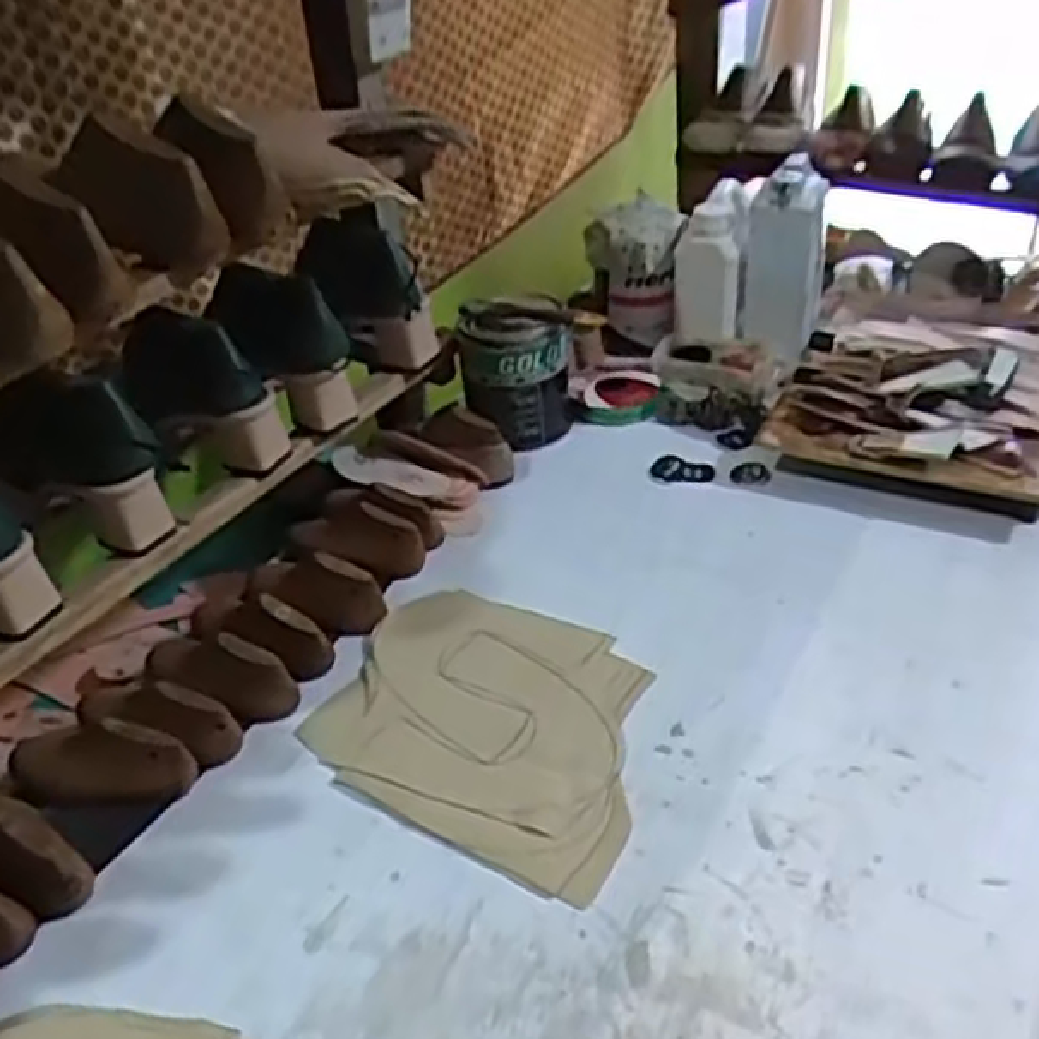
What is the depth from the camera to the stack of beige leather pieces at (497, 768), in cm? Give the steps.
Edge pixels: (315, 709), (612, 867)
True size parallel to the image plane ≈ 25.3 cm
Size in pixels = √((612 - 315)² + (867 - 709)²) = 336 px
Focal length ≈ 1070 px
Depth = focal length × true size / size in pixels = 1070 × 25.3 / 336 = 80.6 cm
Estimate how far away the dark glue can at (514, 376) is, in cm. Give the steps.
Edge pixels: (514, 300), (514, 450)
True size parallel to the image plane ≈ 15.1 cm
Size in pixels = 450 - 300 = 150 px
Depth = focal length × true size / size in pixels = 1070 × 15.1 / 150 = 107.7 cm
